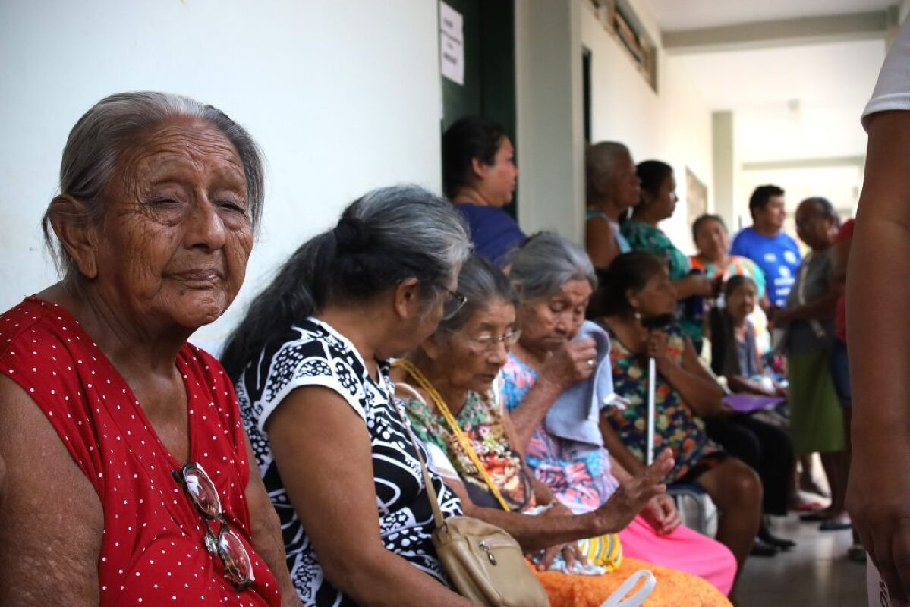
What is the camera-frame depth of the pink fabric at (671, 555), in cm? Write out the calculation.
Edges: (619, 532), (735, 577)
Physical size parallel to the image plane ~ 39.3 cm
Apparent size = sqrt((735 - 619)**2 + (577 - 532)**2) = 124 px
Focal length ~ 1110 px
Distance from the camera = focal length * physical size / apparent size = 1110 * 39.3 / 124 = 351.8 cm
